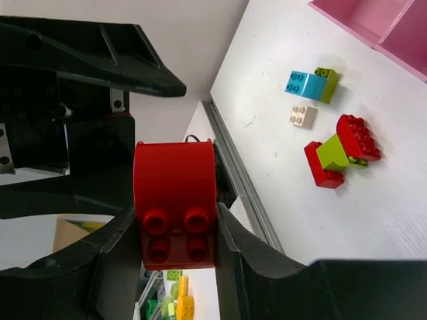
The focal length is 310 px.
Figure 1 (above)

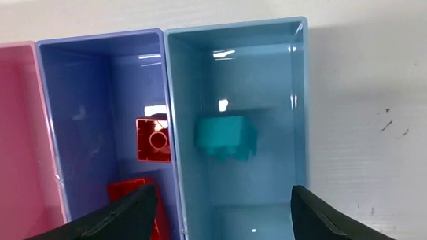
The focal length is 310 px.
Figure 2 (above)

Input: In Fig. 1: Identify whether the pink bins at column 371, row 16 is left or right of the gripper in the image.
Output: For the pink bins at column 371, row 16, it's right.
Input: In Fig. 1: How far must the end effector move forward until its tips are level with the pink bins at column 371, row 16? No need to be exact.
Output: Estimated 329 millimetres.
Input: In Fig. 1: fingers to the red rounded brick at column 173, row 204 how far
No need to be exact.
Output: I'd put it at 33 millimetres.
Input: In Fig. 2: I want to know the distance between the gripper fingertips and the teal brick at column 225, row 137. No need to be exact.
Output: Something like 60 millimetres.
